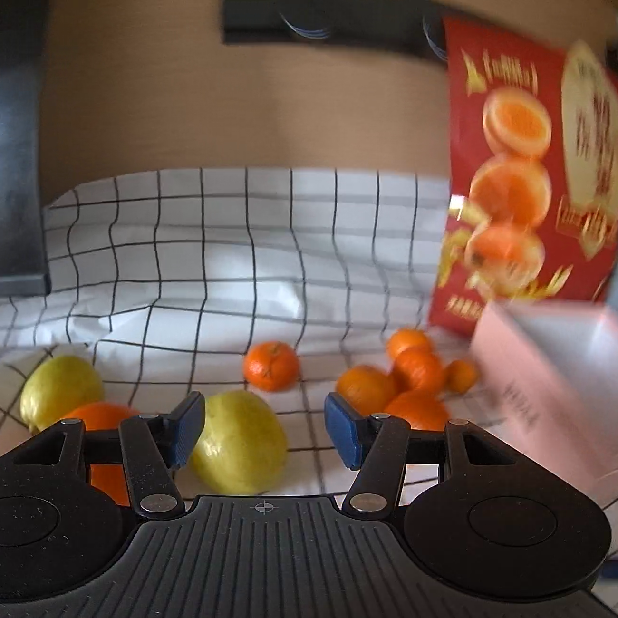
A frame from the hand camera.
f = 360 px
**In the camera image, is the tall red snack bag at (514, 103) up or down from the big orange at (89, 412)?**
up

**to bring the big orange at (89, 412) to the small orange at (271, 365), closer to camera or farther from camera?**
farther

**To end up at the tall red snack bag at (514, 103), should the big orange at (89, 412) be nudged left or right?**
right

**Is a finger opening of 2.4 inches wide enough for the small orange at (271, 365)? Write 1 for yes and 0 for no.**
1

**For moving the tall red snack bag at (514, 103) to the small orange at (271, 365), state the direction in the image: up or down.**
down

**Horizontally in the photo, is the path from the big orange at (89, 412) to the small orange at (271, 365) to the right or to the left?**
right

